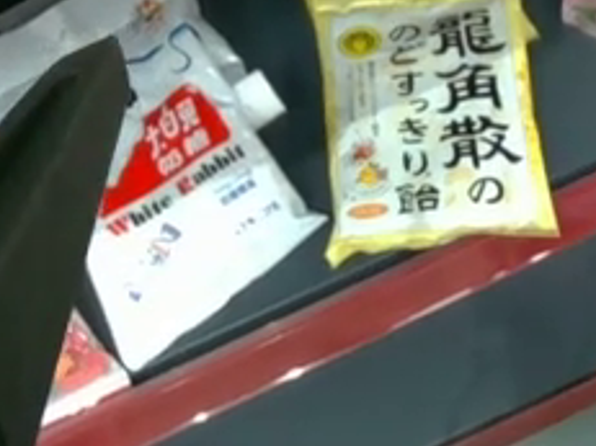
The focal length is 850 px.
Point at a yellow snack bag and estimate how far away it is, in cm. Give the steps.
Location: (434, 137)
Endpoints: (327, 122), (529, 94)
Size in the image = √((529 - 327)² + (122 - 94)²) = 204 px
True size ≈ 12.1 cm
Distance from the camera = focal length × true size / size in the image = 850 × 12.1 / 204 = 50.4 cm
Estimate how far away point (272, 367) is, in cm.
49.1
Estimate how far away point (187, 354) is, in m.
0.48
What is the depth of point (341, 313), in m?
0.49
